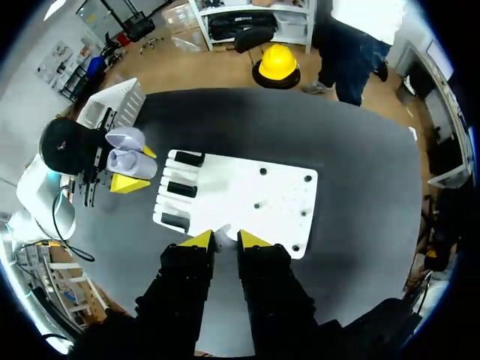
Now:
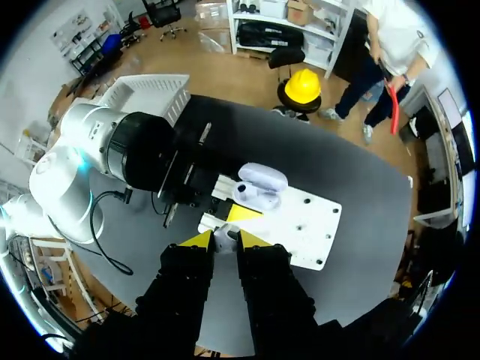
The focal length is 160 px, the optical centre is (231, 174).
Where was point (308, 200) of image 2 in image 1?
[264, 170]
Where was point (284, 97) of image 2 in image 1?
[260, 78]
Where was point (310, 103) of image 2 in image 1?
[287, 77]
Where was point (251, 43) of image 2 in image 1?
[224, 36]
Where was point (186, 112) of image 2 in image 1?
[142, 111]
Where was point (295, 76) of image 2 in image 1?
[265, 54]
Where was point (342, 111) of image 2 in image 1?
[326, 80]
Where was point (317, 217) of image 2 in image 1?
[281, 190]
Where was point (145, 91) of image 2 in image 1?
[113, 103]
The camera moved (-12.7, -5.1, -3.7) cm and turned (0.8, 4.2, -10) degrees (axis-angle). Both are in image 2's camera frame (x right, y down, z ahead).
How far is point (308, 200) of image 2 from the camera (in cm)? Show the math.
In image 1: (264, 170)
Lens distortion: too large to triangulate
Depth ~ 30.9 cm
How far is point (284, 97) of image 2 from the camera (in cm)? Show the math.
In image 1: (260, 78)
Lens distortion: too large to triangulate
Depth ~ 89.9 cm
